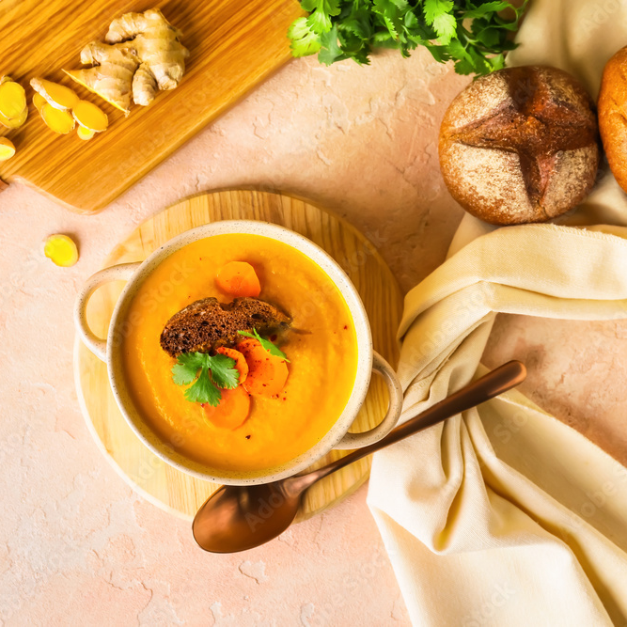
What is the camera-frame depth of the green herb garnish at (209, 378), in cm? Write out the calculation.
Edges: (173, 377), (239, 377)
True size parallel to the image plane: about 3.4 cm
Apparent size = 239 - 173 = 66 px
Focal length: about 1320 px
Depth = focal length * true size / apparent size = 1320 * 3.4 / 66 = 68.0 cm
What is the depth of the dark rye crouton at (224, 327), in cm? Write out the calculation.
Edges: (159, 344), (284, 314)
True size parallel to the image plane: about 6.6 cm
Apparent size = sqrt((284 - 159)^2 + (344 - 314)^2) = 129 px
Depth = focal length * true size / apparent size = 1320 * 6.6 / 129 = 67.5 cm
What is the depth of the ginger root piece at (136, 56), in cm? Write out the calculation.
Edges: (84, 86), (160, 10)
True size parallel to the image plane: about 6.0 cm
Apparent size = sqrt((160 - 84)^2 + (86 - 10)^2) = 107 px
Depth = focal length * true size / apparent size = 1320 * 6.0 / 107 = 74.0 cm
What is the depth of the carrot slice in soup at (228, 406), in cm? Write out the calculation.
Edges: (201, 406), (250, 406)
True size parallel to the image plane: about 2.5 cm
Apparent size = 250 - 201 = 49 px
Depth = focal length * true size / apparent size = 1320 * 2.5 / 49 = 67.3 cm
